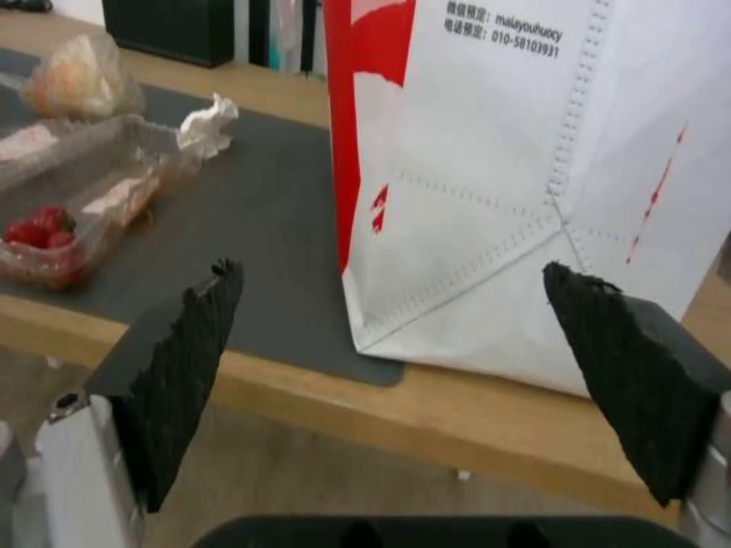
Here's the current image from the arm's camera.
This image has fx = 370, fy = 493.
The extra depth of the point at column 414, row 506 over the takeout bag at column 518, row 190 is 0.815 meters.
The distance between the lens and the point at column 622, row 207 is 0.200 meters.
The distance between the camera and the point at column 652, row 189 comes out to 0.195 meters.
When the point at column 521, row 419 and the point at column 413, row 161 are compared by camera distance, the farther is the point at column 521, row 419.
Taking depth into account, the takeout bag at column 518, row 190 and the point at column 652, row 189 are 0.068 meters apart.
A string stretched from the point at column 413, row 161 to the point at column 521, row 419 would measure 0.155 meters.
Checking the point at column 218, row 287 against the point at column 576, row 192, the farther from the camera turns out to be the point at column 576, row 192.
